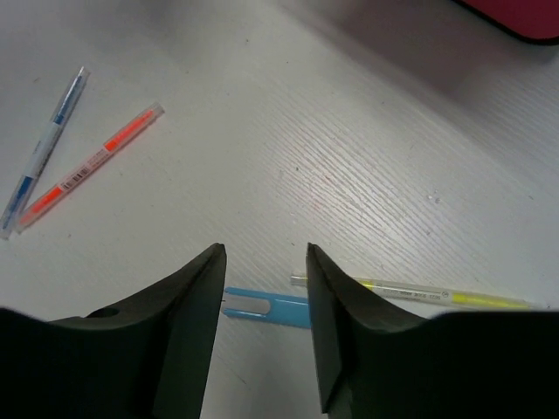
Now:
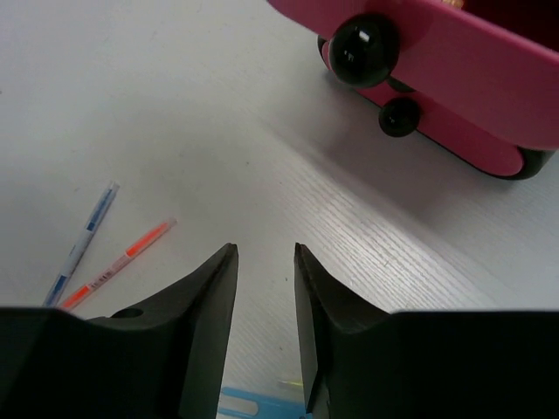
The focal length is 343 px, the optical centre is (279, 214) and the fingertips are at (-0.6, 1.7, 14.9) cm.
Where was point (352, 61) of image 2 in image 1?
out of view
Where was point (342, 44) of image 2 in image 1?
out of view
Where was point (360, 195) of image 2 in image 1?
[381, 73]
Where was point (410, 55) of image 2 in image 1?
out of view
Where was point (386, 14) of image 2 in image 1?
out of view
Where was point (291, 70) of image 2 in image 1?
out of view
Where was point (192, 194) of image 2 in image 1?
[182, 78]
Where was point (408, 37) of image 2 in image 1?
out of view
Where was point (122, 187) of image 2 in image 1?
[95, 71]
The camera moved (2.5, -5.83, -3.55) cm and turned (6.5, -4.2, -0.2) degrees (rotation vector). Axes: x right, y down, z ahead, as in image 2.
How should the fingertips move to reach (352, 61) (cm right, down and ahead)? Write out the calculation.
Same point in image 1: out of view, so can't triangulate
Depth by eye ≈ 14.4 cm
Right of the camera = (x - centre x) × depth / focal length = (352 - 279) × 14.4 / 343 = 3.1 cm
Down from the camera = (y - centre y) × depth / focal length = (61 - 214) × 14.4 / 343 = -6.4 cm
Offset = (right, down, depth) - fingertips = (3.1, -6.4, 14.4) - (-0.6, 1.7, 14.9) = (3.7, -8.1, -0.5) cm
If I closed now, would that point be between the fingertips? no
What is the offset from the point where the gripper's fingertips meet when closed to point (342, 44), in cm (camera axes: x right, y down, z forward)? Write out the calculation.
Same point in image 1: out of view, so can't triangulate
Depth by eye ≈ 14.3 cm
Right of the camera = (x - centre x) × depth / focal length = (342 - 279) × 14.3 / 343 = 2.6 cm
Down from the camera = (y - centre y) × depth / focal length = (44 - 214) × 14.3 / 343 = -7.1 cm
Offset = (right, down, depth) - fingertips = (2.6, -7.1, 14.3) - (-0.6, 1.7, 14.9) = (3.2, -8.8, -0.6) cm
If I closed now, would that point be between the fingertips? no
